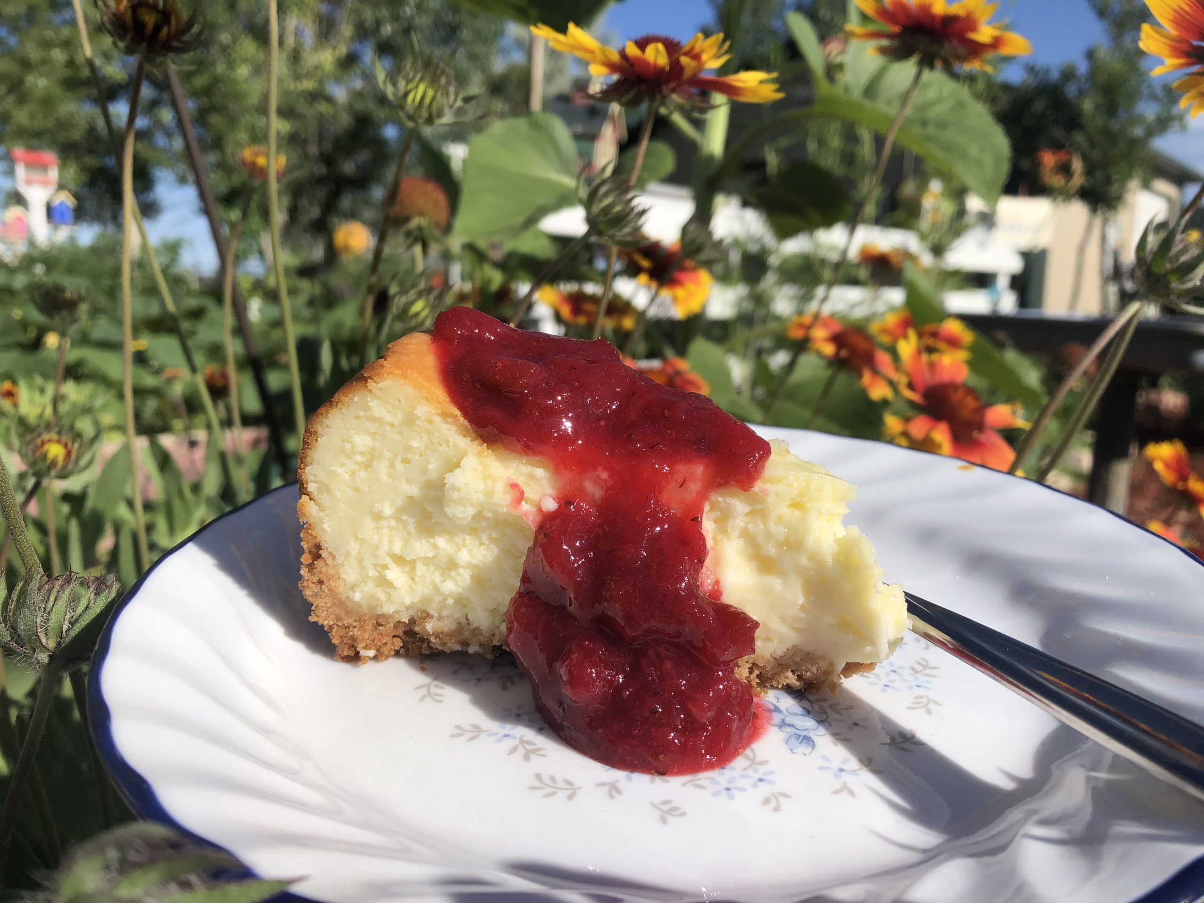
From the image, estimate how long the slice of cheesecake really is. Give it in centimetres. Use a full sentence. In the real world, the longest dimension of the slice of cheesecake is about 11.4 cm.
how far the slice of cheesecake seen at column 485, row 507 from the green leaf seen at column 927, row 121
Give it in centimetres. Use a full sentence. In the real scene, the slice of cheesecake seen at column 485, row 507 and the green leaf seen at column 927, row 121 are separated by 20.5 cm, point to point.
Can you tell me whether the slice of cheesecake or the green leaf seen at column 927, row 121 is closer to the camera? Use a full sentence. Of the slice of cheesecake and the green leaf seen at column 927, row 121, the one in front from the camera's view is the slice of cheesecake.
